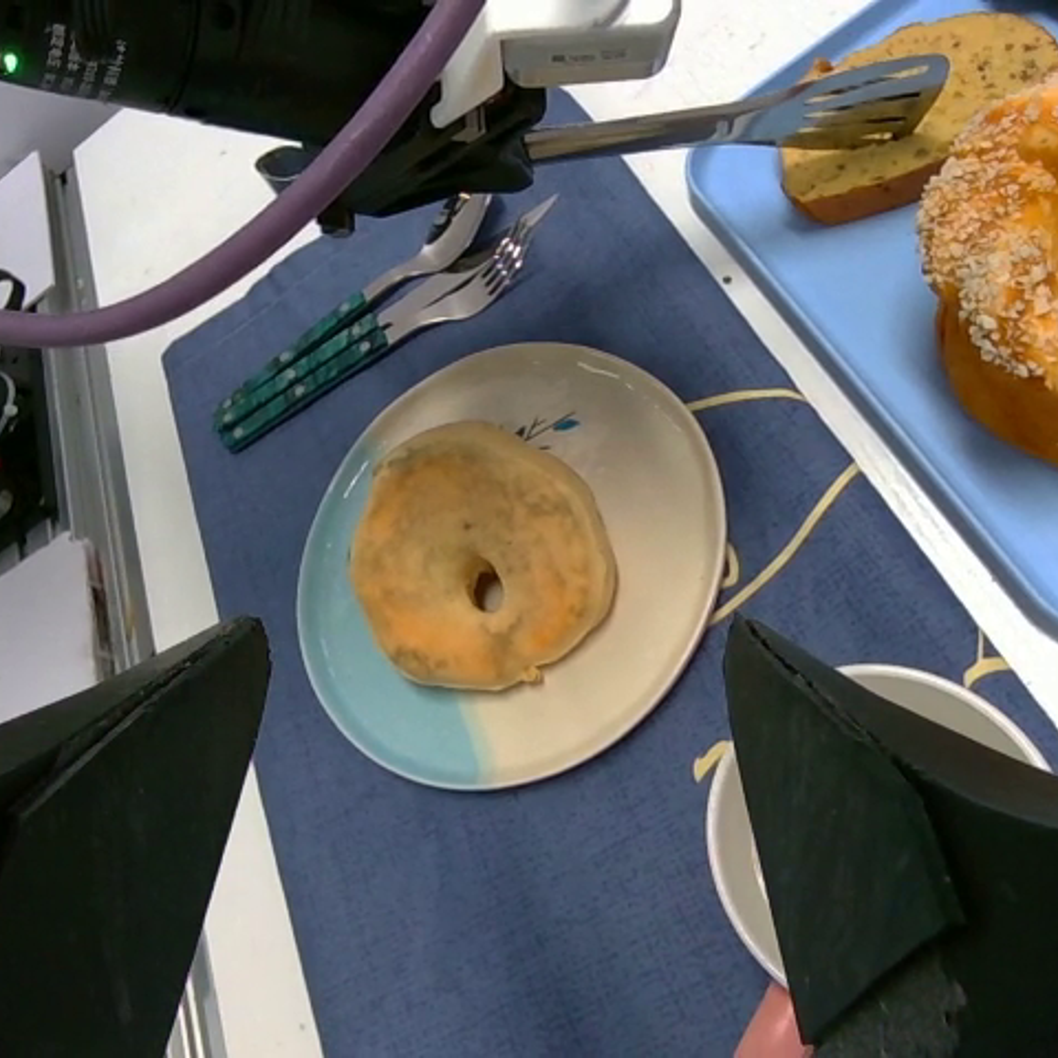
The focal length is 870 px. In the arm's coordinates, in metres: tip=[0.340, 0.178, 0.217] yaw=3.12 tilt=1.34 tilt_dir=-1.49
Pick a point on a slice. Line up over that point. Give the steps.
Slice: pixel (999, 54)
Spot straight below the gripper: (729, 797)
Gap right in the image ≈ 0.142 m
Gap up in the image ≈ 0.279 m
Image right, in the arm's axes = (cos(yaw), sin(yaw)) = (cos(3.12), sin(3.12)) = (-1.000, 0.022)
Image up, in the arm's axes = (-sin(yaw), cos(yaw)) = (-0.022, -1.000)
Move = gap right × image right + gap up × image up = 0.142 × (-1.000, 0.022) + 0.279 × (-0.022, -1.000) = (-0.148, -0.276) m
Target = tip + move = (0.340, 0.178) + (-0.148, -0.276) = (0.192, -0.098) m
Distance to move = √((-0.148)² + (-0.276)²) = 0.313 m
Lined up before moving (within 0.02 m)? 0.313 ≥ 0.02, so no
